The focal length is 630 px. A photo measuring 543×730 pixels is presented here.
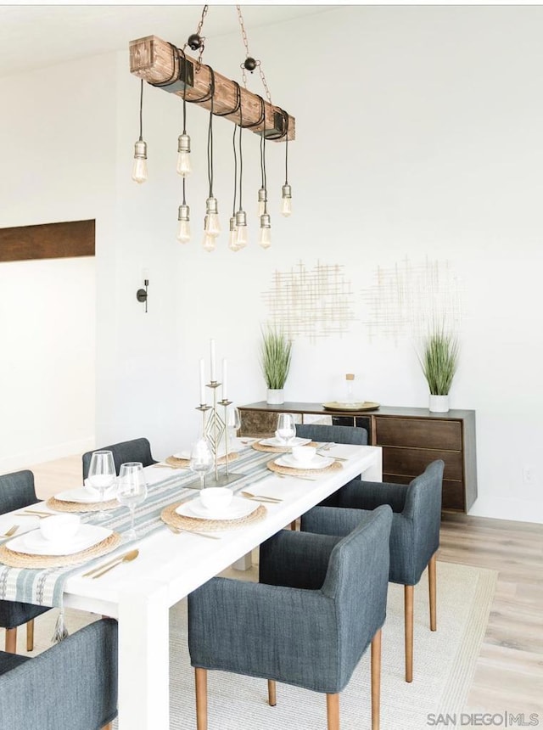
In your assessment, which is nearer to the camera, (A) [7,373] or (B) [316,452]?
(B) [316,452]

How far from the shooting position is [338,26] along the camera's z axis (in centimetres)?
459

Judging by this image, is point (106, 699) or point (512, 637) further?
point (512, 637)

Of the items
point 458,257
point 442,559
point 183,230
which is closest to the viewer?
point 183,230

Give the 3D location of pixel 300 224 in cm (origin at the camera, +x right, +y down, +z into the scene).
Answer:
(22, -106, 477)

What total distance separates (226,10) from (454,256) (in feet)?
7.90

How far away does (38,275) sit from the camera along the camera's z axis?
6.46 metres

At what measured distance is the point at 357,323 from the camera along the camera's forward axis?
4609 mm

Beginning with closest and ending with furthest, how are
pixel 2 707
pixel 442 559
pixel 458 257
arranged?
pixel 2 707 < pixel 442 559 < pixel 458 257

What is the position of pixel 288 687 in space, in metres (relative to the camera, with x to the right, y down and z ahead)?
(0.06, 1.16, 2.27)

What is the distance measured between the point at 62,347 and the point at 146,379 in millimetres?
1999

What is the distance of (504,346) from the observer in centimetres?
416

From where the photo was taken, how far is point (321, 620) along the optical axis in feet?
5.23

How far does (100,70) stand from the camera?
492 centimetres

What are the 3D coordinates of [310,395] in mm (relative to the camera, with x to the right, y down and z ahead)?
(300, 236, 4812)

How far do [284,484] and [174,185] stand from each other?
3641 millimetres

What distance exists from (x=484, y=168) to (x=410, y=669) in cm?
318

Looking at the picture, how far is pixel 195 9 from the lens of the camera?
442 cm

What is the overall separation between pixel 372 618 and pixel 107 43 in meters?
4.56

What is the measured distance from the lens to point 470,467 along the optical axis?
405 centimetres

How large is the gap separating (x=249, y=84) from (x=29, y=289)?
306cm

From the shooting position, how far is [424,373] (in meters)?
4.37

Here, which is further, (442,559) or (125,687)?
(442,559)
